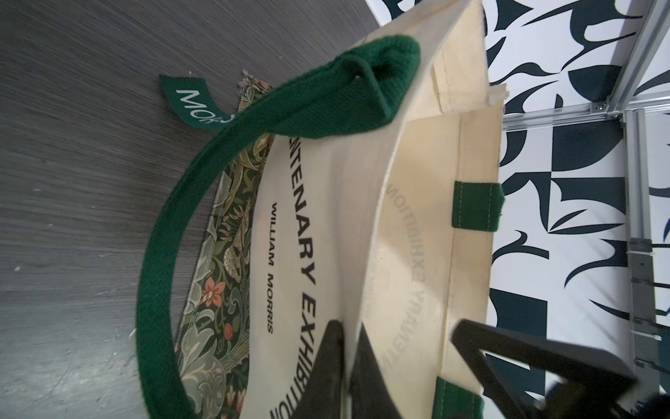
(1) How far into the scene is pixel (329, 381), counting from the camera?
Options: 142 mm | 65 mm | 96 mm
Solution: 65 mm
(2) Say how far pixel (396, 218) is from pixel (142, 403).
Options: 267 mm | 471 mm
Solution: 267 mm
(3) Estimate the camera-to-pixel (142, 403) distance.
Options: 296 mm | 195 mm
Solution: 195 mm
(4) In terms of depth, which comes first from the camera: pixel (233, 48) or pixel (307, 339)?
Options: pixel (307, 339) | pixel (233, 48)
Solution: pixel (307, 339)
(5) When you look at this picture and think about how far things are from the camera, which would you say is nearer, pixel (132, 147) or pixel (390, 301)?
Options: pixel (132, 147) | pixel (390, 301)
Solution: pixel (132, 147)
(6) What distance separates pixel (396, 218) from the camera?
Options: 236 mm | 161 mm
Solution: 236 mm
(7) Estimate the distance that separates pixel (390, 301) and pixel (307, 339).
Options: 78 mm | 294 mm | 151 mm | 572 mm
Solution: 151 mm
